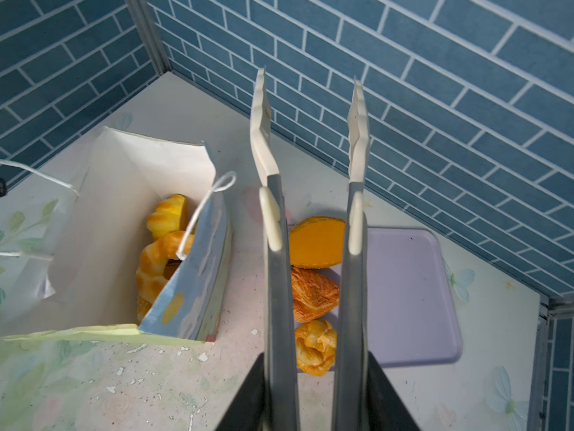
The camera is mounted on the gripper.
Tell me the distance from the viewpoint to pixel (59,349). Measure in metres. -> 0.447 metres.
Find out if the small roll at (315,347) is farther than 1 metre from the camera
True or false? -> False.
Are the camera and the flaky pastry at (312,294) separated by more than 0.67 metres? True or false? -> False.
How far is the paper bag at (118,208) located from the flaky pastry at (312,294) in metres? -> 0.315 metres.
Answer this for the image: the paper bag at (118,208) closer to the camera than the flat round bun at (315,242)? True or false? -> True.
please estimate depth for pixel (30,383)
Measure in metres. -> 0.427 metres.
